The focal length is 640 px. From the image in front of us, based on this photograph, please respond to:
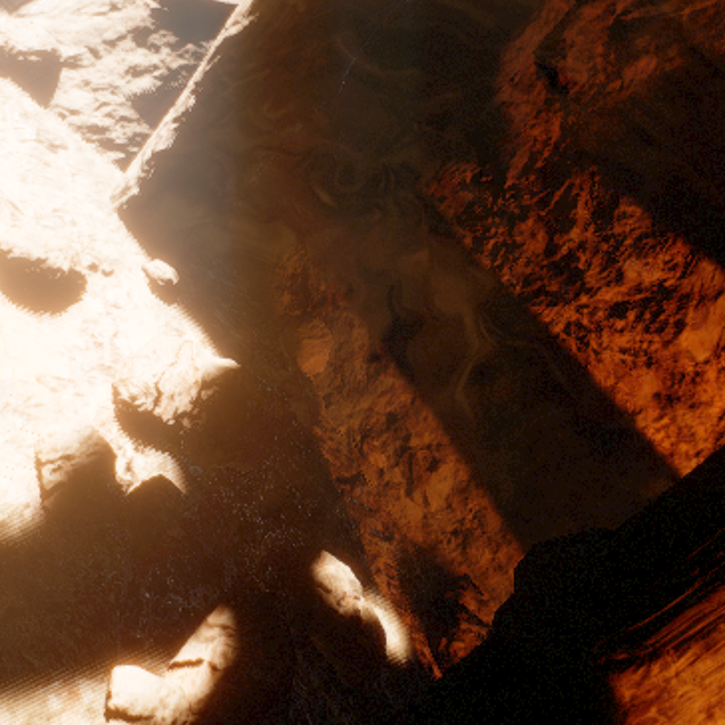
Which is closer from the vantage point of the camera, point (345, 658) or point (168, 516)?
point (168, 516)

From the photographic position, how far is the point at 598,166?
194cm

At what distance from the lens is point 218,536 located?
62.1 inches

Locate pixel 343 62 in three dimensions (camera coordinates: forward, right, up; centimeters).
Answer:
(202, -6, 101)

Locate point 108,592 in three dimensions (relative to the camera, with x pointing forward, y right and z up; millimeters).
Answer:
(1282, -496, -438)

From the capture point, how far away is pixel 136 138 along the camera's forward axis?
2.47 m

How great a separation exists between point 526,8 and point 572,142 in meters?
0.49

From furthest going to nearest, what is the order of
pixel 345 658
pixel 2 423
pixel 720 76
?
pixel 720 76 > pixel 345 658 > pixel 2 423

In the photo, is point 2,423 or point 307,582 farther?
point 307,582

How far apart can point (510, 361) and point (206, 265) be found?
120 cm

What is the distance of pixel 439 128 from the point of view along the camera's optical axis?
2173 mm

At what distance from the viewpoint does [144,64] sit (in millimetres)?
2472

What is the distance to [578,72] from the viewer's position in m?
1.97

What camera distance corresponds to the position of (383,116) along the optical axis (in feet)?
7.54

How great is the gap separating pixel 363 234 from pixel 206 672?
4.99 feet

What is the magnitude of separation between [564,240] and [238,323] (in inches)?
45.9

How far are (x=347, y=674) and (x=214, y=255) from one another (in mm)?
1609

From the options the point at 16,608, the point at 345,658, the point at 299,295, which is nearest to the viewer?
the point at 16,608

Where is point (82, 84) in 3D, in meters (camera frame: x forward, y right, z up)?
(2.44, -1.15, 1.14)

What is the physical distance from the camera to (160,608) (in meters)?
1.35

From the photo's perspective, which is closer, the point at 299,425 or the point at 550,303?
the point at 550,303

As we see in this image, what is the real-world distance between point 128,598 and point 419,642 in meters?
0.93

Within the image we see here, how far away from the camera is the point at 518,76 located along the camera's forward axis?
208 cm
